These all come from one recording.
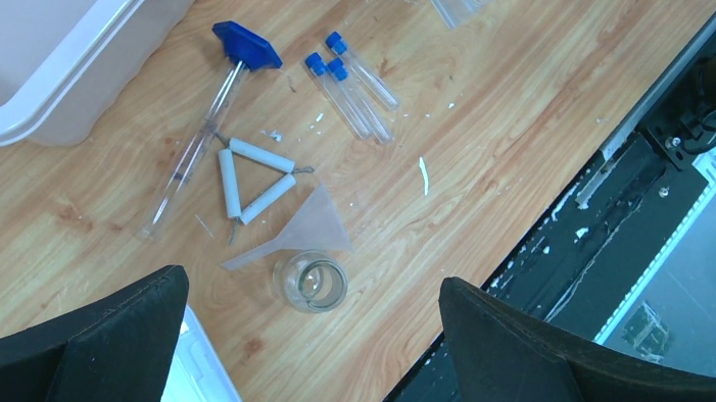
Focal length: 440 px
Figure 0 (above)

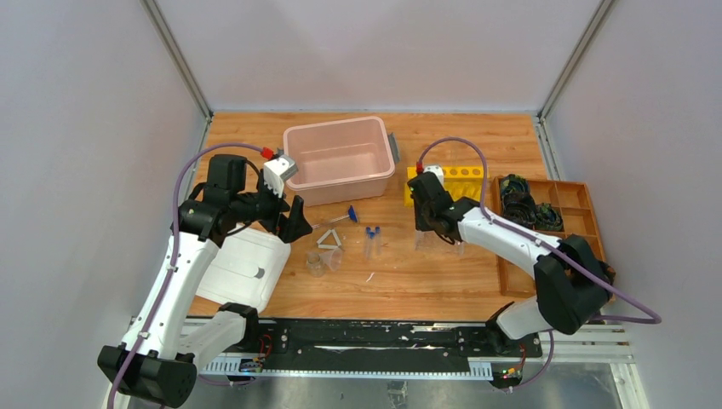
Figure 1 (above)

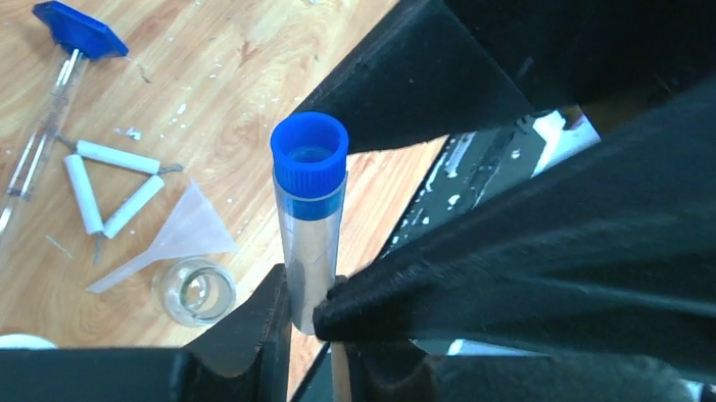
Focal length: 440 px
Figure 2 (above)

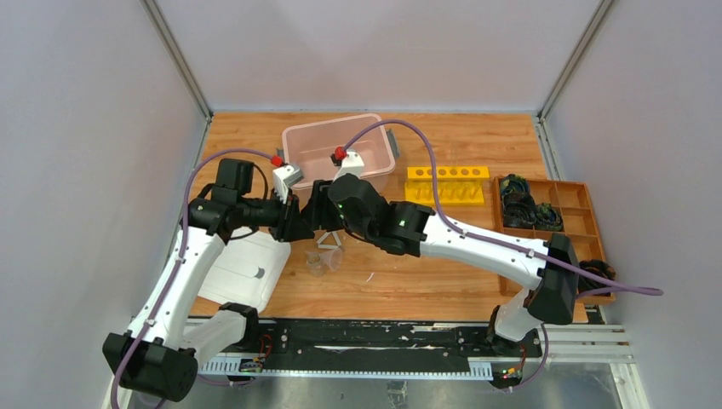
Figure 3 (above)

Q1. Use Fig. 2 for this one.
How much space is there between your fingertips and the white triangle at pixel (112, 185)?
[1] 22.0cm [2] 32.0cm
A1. 1

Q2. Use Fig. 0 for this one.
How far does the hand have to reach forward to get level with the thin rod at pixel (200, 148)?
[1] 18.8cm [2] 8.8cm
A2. 1

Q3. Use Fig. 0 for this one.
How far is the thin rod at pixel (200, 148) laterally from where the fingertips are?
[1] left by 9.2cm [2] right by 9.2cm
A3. 1

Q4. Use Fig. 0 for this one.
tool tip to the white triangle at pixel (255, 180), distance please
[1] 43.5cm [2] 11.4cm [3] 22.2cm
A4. 3

